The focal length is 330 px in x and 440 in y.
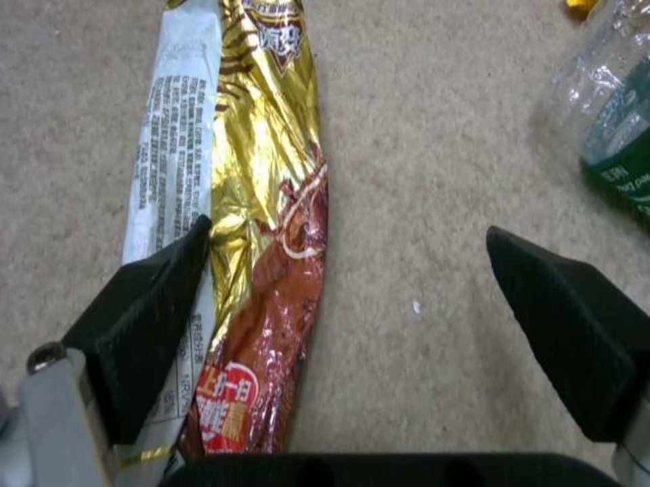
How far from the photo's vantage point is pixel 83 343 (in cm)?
7.0

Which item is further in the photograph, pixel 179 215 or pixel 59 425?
pixel 179 215

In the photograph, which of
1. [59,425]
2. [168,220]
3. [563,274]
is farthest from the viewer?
[168,220]

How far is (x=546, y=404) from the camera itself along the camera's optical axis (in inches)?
5.20

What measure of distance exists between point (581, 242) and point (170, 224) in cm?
18.9

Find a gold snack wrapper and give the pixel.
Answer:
(270,224)

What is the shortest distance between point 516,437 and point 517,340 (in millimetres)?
29

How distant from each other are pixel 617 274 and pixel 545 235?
3.8cm

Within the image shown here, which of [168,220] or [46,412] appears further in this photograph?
[168,220]

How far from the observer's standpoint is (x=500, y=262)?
116mm

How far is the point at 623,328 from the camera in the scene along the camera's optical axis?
72 millimetres

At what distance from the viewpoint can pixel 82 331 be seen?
7.3 cm

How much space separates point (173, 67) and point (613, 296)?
0.158m

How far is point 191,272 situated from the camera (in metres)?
0.106

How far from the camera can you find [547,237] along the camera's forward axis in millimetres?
161

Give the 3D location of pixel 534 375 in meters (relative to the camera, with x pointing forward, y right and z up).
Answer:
(0.135, 0.087, -0.041)

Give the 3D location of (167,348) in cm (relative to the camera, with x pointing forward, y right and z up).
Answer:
(9.4, -4.5, -2.2)

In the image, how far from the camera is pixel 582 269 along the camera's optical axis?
0.089 metres
